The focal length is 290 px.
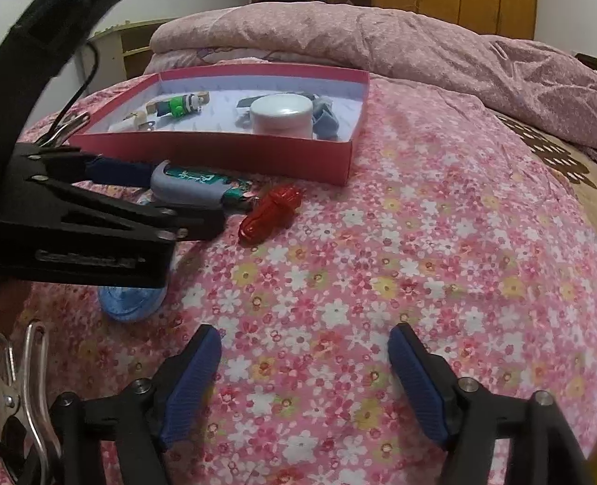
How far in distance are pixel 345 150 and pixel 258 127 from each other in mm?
56

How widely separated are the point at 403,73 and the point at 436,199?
54.5cm

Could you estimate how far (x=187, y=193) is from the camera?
16.2 cm

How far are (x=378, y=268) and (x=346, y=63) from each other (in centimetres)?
67.1

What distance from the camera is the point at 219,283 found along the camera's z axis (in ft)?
0.445

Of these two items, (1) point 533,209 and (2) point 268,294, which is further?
(1) point 533,209

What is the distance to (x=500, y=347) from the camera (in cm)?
10.2

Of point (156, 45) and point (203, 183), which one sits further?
point (156, 45)

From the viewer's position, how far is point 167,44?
0.705 m

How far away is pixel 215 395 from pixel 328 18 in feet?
2.694

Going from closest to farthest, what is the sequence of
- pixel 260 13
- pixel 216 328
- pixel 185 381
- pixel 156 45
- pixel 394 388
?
pixel 185 381
pixel 394 388
pixel 216 328
pixel 260 13
pixel 156 45

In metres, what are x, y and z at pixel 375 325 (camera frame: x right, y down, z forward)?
(0.034, 0.036, 0.119)

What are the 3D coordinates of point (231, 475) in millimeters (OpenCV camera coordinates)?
(-27, 90, 81)

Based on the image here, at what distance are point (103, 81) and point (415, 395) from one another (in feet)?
5.809

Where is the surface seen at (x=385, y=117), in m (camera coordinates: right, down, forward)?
(0.082, -0.121, 0.246)

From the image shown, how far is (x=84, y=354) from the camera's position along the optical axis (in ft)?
0.360

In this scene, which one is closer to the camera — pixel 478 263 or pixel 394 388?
pixel 394 388

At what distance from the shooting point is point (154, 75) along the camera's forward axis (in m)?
0.300

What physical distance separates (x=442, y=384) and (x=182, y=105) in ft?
0.967

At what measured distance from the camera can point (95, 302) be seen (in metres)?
0.129

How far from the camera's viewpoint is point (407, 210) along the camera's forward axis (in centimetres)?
16.5

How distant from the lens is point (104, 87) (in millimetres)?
1126

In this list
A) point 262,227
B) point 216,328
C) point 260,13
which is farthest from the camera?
point 260,13
